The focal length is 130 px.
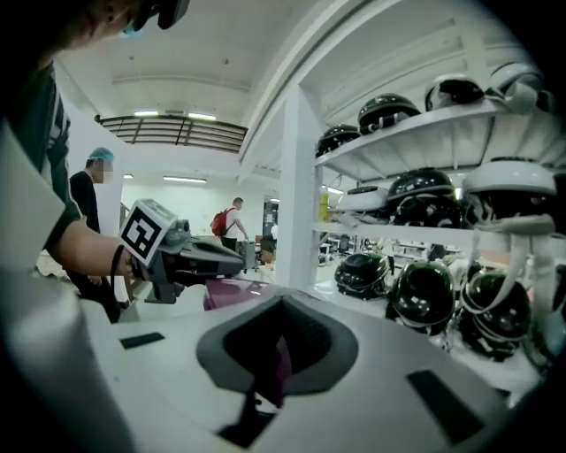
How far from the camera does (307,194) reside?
863 mm

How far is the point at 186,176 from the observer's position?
321.6cm

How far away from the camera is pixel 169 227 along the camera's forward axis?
145 millimetres

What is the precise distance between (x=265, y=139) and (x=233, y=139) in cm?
181.9

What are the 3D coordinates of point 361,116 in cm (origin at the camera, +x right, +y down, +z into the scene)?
(35.6, -51.5, 45.6)

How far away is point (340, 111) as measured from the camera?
4.163ft

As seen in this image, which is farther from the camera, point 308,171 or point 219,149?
point 219,149

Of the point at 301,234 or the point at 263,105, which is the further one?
the point at 263,105

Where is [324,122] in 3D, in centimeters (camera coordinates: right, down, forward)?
(55.6, -145.7, 151.9)

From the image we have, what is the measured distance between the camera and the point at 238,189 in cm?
409.6

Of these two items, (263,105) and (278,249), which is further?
(263,105)

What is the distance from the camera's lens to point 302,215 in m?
0.858

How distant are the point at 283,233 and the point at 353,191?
518mm

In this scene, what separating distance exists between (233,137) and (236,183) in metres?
1.482

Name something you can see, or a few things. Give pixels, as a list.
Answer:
- lid (233, 291)

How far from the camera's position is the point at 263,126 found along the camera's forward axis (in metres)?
1.540

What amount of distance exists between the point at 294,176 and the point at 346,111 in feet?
4.468

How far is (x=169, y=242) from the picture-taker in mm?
154
